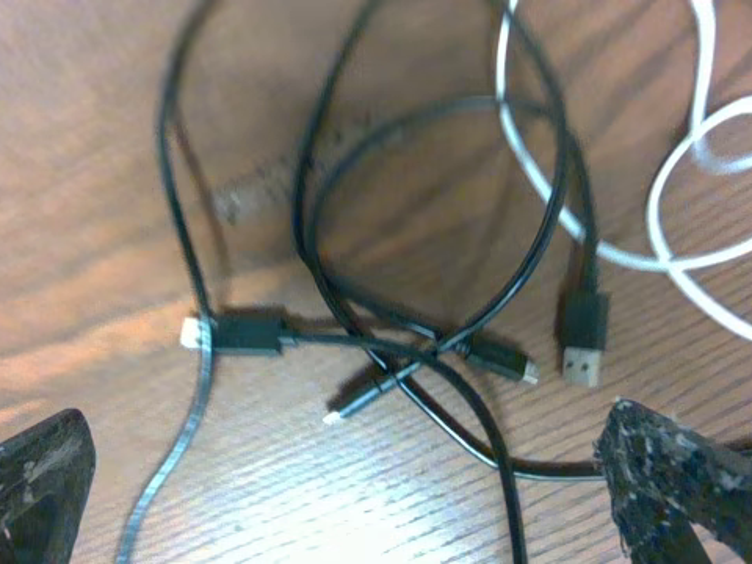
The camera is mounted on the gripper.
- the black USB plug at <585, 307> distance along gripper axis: 8.9 cm
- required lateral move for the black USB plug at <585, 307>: right
